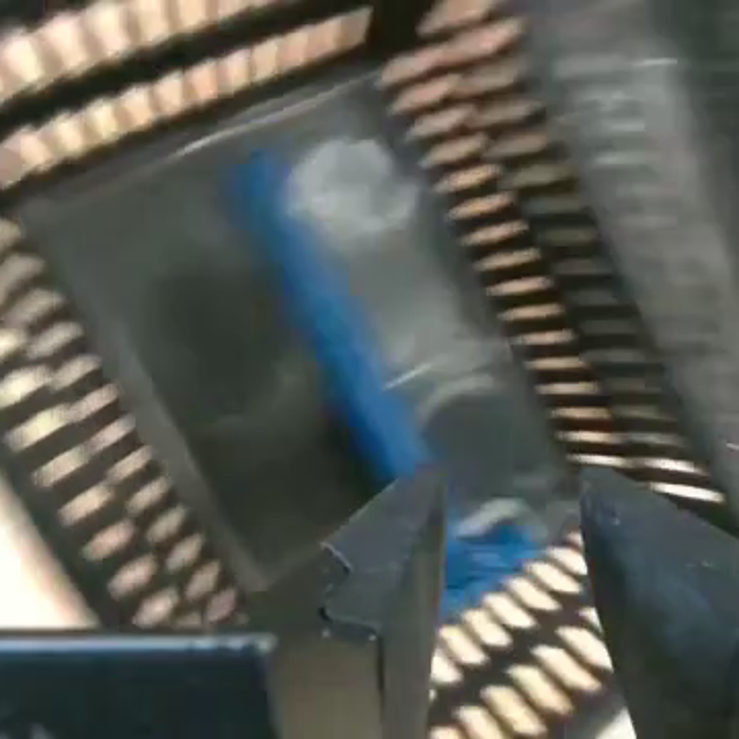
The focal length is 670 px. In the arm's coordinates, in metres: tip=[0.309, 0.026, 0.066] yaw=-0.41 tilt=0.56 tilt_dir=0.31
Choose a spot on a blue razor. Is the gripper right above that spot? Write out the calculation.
Blue razor: pixel (337, 352)
Spot straight below the gripper: (397, 459)
Offset right in the image ~ -0.013 m
Offset up in the image ~ 0.026 m
Image right, in the arm's axes = (cos(yaw), sin(yaw)) = (cos(-0.41), sin(-0.41)) = (0.917, -0.399)
Image up, in the arm's axes = (-sin(yaw), cos(yaw)) = (0.399, 0.917)
Move = offset right * image right + offset up * image up = -0.013 * (0.917, -0.399) + 0.026 * (0.399, 0.917) = (-0.002, 0.029) m
Goal = tip + move = (0.309, 0.026) + (-0.002, 0.029) = (0.307, 0.055) m
Distance to move = sqrt((-0.002)**2 + 0.029**2) = 0.029 m
Lined up (within 0.02 m)? 0.029 >= 0.02, so no
